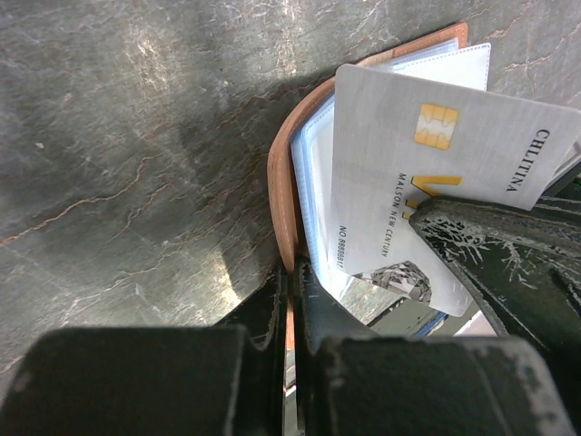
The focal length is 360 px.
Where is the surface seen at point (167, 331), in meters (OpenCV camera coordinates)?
(-0.012, 0.011, 0.034)

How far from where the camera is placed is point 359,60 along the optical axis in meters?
0.152

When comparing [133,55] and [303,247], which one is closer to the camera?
[133,55]

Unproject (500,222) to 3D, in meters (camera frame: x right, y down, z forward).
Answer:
(0.052, 0.001, 0.090)

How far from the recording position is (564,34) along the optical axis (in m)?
0.262

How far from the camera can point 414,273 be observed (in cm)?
12.9

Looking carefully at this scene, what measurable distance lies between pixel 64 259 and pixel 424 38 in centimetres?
17.7

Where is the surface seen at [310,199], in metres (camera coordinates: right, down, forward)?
(0.005, -0.006, 0.117)

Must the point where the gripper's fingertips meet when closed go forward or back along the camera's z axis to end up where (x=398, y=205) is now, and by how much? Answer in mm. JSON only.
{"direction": "back", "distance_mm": 35}

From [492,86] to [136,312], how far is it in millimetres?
242

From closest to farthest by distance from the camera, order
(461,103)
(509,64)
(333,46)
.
(461,103) < (333,46) < (509,64)

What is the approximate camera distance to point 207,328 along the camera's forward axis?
3.4 cm

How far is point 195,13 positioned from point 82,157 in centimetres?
5.5

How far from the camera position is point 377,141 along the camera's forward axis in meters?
0.106

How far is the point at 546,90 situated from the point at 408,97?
0.263 meters

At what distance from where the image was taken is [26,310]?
110mm

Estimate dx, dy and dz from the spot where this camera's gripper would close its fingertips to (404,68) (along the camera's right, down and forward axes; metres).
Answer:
(0.048, -0.084, 0.002)

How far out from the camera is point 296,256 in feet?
0.433

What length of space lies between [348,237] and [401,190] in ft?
0.107

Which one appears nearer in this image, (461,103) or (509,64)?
(461,103)

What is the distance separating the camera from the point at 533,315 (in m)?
0.099

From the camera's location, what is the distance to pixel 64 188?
0.103 metres

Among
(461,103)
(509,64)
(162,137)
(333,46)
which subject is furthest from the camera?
(509,64)

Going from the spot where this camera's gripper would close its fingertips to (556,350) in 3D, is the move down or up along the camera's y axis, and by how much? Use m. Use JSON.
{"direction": "down", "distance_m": 0.018}

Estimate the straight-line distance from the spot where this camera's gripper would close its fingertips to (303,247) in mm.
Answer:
20

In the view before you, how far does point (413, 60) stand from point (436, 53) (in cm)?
2.0
